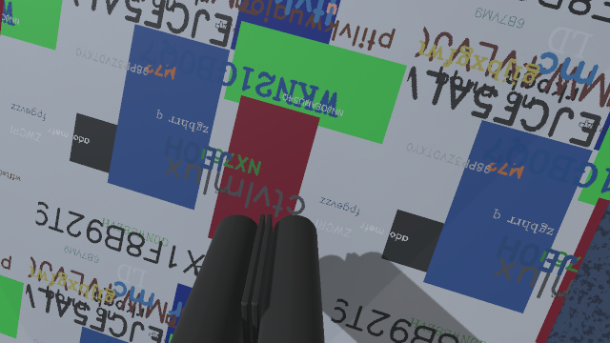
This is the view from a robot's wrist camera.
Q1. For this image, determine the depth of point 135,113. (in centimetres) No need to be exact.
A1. 14 cm

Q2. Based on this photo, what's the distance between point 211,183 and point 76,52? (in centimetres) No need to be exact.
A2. 6 cm

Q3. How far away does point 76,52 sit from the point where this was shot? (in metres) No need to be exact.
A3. 0.14 m

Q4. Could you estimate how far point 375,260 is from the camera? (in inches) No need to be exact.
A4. 6 in

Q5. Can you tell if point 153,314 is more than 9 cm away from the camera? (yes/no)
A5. yes

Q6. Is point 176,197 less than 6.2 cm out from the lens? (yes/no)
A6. no

